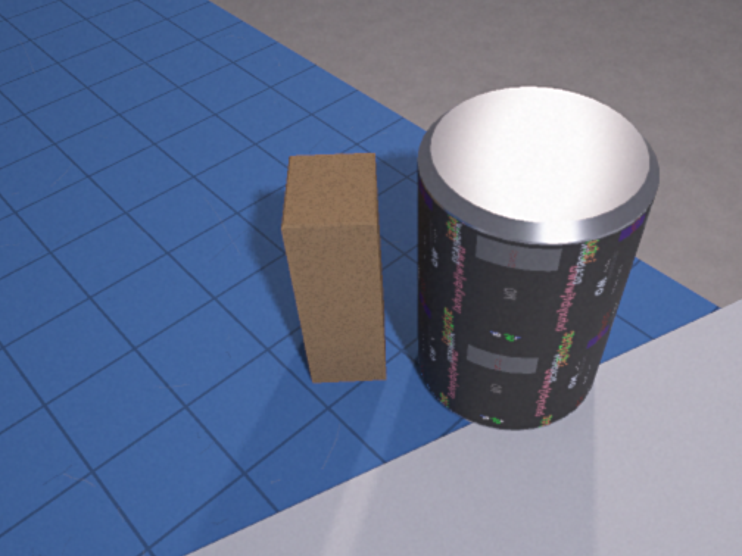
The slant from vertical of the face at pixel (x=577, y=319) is 0°.
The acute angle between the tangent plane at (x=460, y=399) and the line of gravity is 0°.
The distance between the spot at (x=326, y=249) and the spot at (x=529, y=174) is 71 mm.
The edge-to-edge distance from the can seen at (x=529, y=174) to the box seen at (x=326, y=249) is 13 mm.
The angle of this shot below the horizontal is 48°.
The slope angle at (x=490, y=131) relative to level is 0°.
